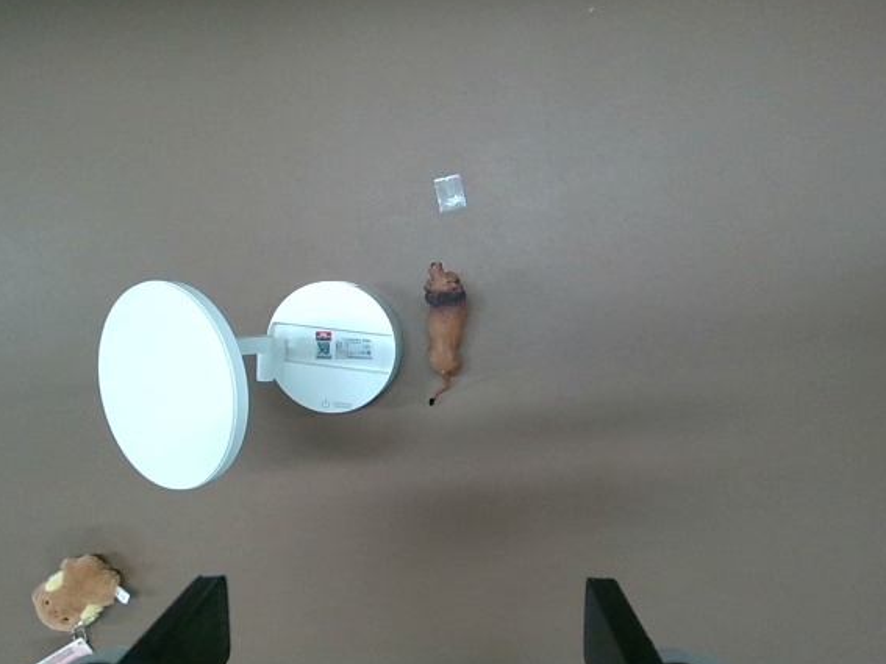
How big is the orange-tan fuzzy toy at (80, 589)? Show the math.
Actual span ≈ 8.3 cm
Opposite edges: (45, 625), (107, 563)
Apparent span = √((107 − 45)² + (625 − 563)²) = 88 px
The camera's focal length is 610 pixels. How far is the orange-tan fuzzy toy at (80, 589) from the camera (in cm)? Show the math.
Distance from the camera = focal length × actual span ÷ apparent span = 610 × 8.3 ÷ 88 = 57.5 cm
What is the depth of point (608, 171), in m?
0.526
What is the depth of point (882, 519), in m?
0.539
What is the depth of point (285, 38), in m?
0.538
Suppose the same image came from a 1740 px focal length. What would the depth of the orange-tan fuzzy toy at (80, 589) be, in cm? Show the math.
Distance from the camera = focal length × actual span ÷ apparent span = 1740 × 8.3 ÷ 88 = 164.1 cm
